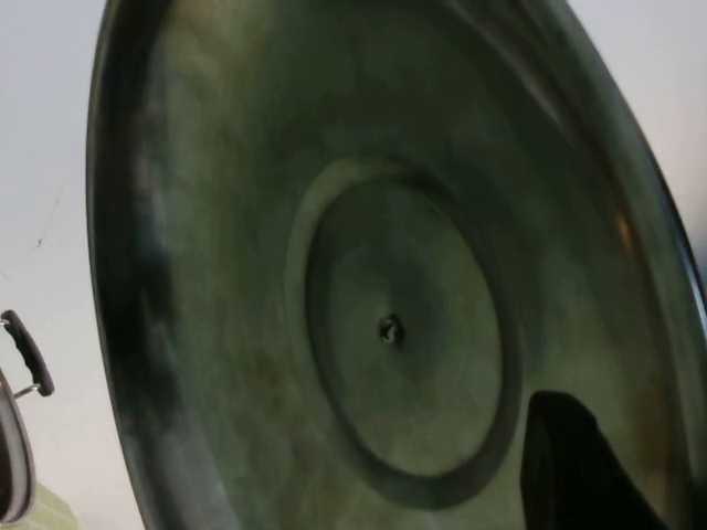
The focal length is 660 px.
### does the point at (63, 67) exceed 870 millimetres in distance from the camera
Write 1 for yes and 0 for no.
0

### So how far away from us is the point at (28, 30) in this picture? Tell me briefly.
The camera depth at the point at (28, 30) is 532 millimetres.

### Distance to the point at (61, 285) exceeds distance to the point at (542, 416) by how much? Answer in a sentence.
Relative to the camera, the point at (61, 285) is deeper than the point at (542, 416) by 604 millimetres.

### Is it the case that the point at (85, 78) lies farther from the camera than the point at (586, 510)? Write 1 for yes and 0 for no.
1

